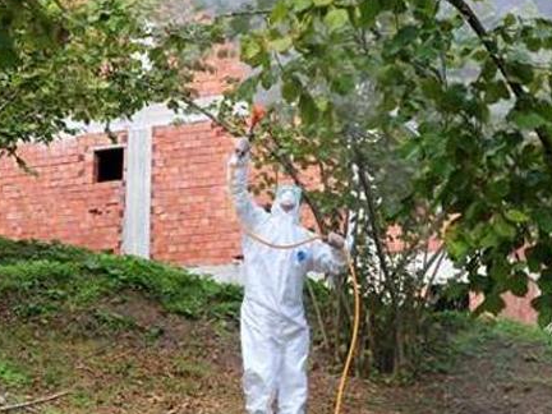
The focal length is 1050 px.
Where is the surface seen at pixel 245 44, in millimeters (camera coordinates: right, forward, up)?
(-78, 2757, 428)

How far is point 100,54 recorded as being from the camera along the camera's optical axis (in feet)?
22.3

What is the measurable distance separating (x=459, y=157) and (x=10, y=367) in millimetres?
4610

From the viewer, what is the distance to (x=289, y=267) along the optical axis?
583 centimetres

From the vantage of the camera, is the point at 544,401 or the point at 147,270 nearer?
the point at 544,401

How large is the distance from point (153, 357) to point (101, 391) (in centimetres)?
106

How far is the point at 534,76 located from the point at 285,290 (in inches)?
125

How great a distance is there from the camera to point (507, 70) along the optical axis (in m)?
2.76

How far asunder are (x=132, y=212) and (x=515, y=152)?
1042 centimetres

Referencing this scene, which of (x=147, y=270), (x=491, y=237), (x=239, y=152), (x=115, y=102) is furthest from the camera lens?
(x=147, y=270)

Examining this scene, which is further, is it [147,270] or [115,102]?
[147,270]

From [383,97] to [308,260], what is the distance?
8.84ft

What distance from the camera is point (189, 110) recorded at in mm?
7752

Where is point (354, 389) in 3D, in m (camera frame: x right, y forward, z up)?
(0.57, 7.65, -1.33)

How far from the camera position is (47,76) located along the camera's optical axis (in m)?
7.27

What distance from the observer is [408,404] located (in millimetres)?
7445

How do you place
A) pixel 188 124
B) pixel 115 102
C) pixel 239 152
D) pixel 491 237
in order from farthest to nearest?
pixel 188 124
pixel 115 102
pixel 239 152
pixel 491 237

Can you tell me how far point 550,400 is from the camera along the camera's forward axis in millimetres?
7763

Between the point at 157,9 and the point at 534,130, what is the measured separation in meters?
4.20

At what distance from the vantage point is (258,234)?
19.3 feet

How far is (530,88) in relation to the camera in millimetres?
2827

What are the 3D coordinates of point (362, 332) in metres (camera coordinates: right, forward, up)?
(0.66, 7.96, -0.96)
